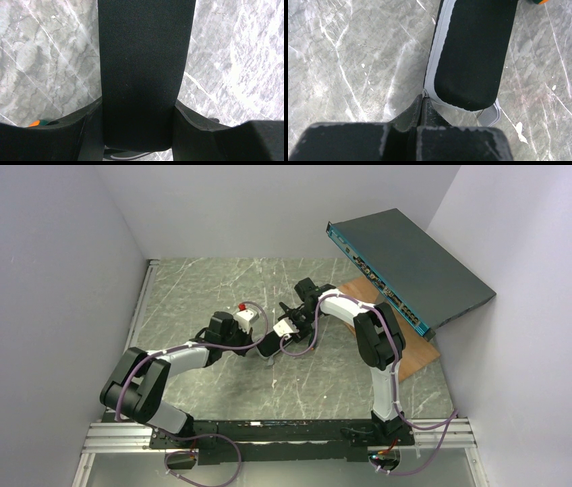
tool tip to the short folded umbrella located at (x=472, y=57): 0.06 m
